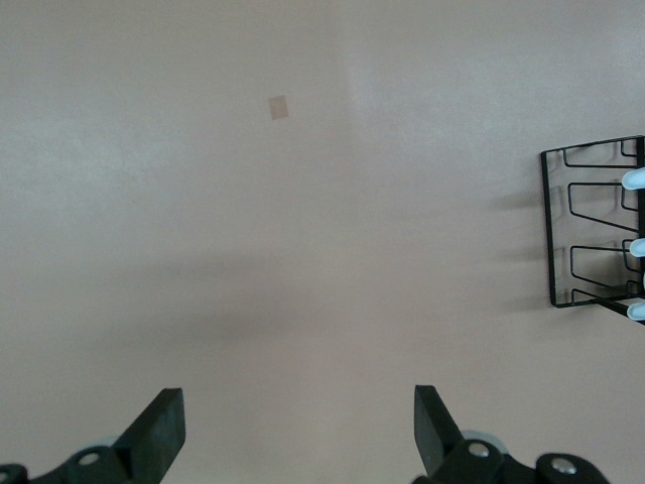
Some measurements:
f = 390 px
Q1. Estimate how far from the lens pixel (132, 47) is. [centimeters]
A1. 53.5 cm

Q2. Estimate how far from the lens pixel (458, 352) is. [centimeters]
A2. 58.8 cm

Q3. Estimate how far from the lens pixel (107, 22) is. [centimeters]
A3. 53.2 cm

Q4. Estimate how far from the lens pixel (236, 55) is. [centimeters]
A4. 53.2 cm

